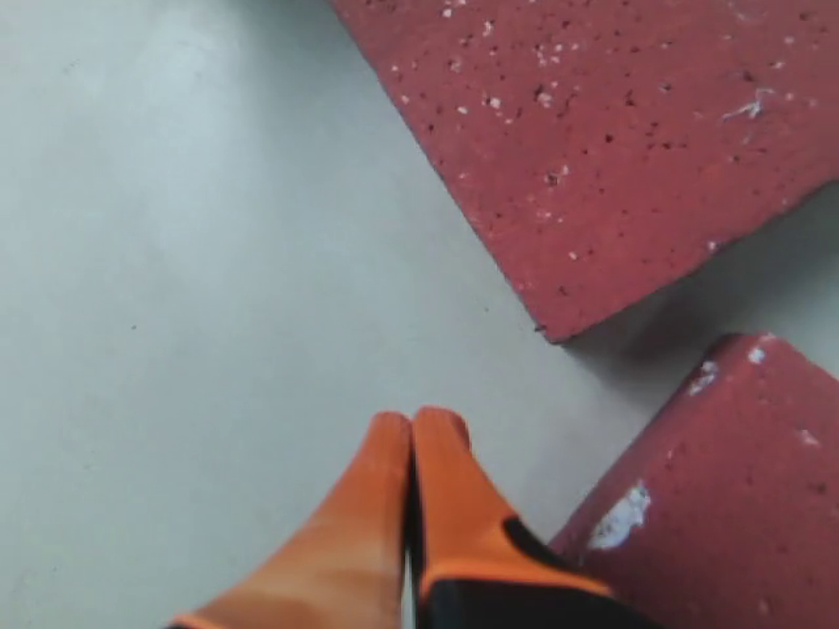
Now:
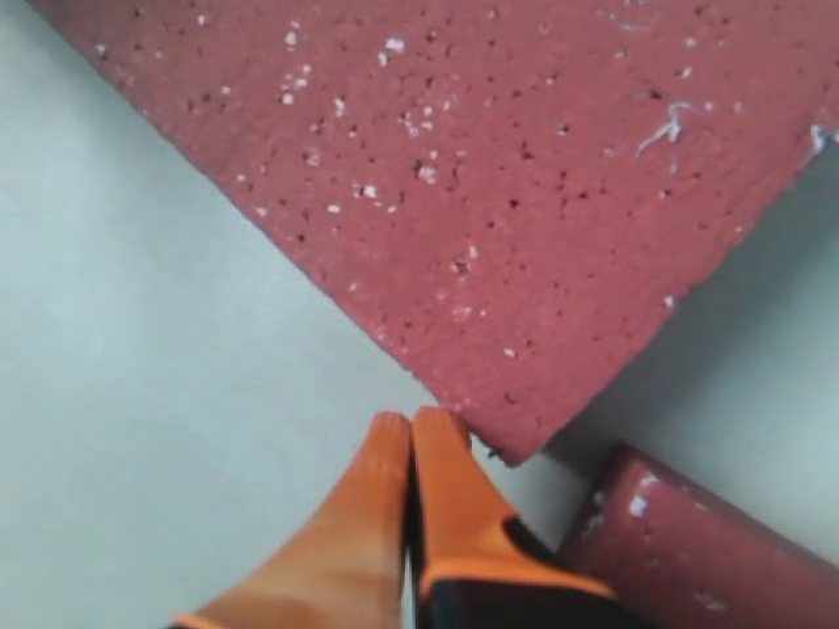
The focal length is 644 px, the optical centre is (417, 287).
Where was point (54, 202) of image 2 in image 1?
[253, 69]
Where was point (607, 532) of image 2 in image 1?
[729, 377]
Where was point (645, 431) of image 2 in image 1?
[753, 329]
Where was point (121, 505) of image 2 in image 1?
[285, 330]
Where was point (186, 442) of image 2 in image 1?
[345, 287]
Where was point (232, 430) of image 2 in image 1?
[385, 282]
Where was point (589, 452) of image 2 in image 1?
[698, 341]
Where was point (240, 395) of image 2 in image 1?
[395, 254]
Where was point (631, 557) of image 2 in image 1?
[746, 399]
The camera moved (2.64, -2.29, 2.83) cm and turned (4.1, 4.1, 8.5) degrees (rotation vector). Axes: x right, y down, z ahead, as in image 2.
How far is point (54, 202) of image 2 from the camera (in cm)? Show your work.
Match in image 1: (253, 69)
Lens distortion: small
With the camera's turn undone = (253, 69) rotated by (-4.1, -4.1, -8.5) degrees = (180, 145)
Parallax in x = 180 − 54 = 126 px
Pixels from centre = 180 − 417 = -237 px
Depth = (focal length × move right − pixels from centre × move ahead) ÷ parallax = (644 × 2.64 − (-237) × 2.83) ÷ 126 = (1700.16 − (-670.71)) ÷ 126 = 2370.87 ÷ 126 = 18.8 cm
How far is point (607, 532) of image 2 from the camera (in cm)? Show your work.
Match in image 1: (729, 377)
Lens distortion: small
With the camera's turn undone = (729, 377) rotated by (-4.1, -4.1, -8.5) degrees = (690, 378)
Parallax in y = 378 − 532 = -154 px
Pixels from centre = 378 − 287 = 91 px
Depth = (focal length × move down − pixels from centre × move ahead) ÷ parallax = (644 × (-2.29) − 91 × 2.83) ÷ (-154) = (-1474.76 − 257.53) ÷ (-154) = -1732.29 ÷ (-154) = 11.2 cm
